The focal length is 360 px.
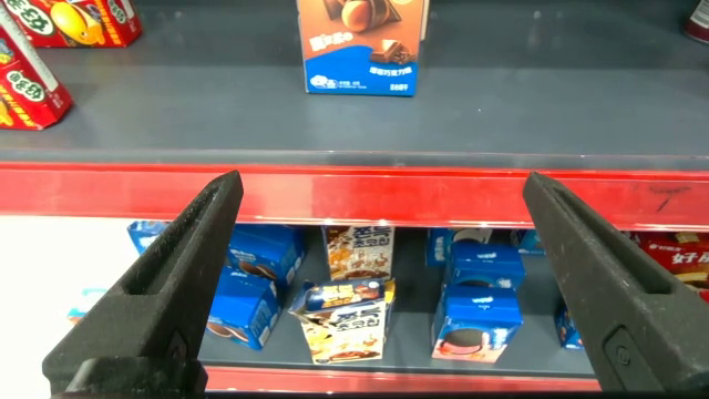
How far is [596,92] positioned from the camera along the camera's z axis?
0.281 m

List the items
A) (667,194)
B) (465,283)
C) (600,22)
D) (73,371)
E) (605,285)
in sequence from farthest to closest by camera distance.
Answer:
(465,283) > (600,22) > (667,194) > (605,285) > (73,371)

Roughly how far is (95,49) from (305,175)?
27.0 cm

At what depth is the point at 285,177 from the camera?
0.227m

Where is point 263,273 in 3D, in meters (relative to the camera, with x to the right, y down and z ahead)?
(-0.137, 0.106, 0.544)

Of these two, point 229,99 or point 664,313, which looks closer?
point 664,313

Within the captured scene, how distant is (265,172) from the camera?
226mm

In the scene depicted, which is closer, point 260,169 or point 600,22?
point 260,169

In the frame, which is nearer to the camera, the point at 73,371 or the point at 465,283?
the point at 73,371

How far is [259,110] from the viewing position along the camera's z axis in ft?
0.866

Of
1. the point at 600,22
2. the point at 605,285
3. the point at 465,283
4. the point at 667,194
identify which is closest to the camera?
the point at 605,285

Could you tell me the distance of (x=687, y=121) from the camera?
255 mm

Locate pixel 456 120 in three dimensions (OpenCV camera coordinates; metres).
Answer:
(0.073, -0.059, 0.255)

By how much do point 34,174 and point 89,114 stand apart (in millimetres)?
57

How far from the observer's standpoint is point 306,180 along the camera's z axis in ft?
0.745

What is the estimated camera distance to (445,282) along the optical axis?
526 millimetres

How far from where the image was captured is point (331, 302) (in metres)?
0.426

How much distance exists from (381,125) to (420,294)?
1.313 feet

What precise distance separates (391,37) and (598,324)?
21.7 centimetres

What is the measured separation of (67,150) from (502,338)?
488 mm

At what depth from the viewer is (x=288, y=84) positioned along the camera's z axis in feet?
0.947

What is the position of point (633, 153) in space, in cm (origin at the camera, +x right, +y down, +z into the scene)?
(18.0, -3.2, 23.1)

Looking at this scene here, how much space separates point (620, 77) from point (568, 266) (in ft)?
0.938
